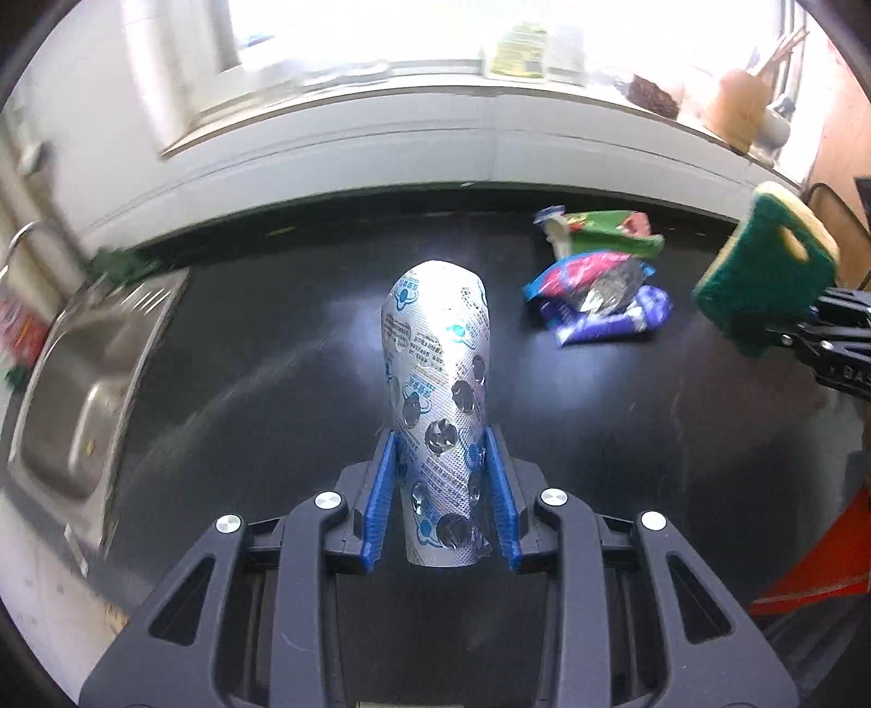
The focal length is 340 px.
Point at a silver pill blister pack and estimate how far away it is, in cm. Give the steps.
Pixel: (436, 349)
Edge pixels: (390, 414), (484, 414)
Apparent size = 484 - 390 = 94 px
Real size ≈ 3.3 cm
Depth = focal length · real size / apparent size = 340 · 3.3 / 94 = 11.9 cm
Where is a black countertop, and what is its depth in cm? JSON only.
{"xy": [273, 354], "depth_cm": 29.7}
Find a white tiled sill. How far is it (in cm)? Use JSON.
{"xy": [490, 126], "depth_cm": 32.4}
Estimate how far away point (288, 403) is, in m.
0.267
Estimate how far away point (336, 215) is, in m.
0.404
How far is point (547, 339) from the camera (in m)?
0.298
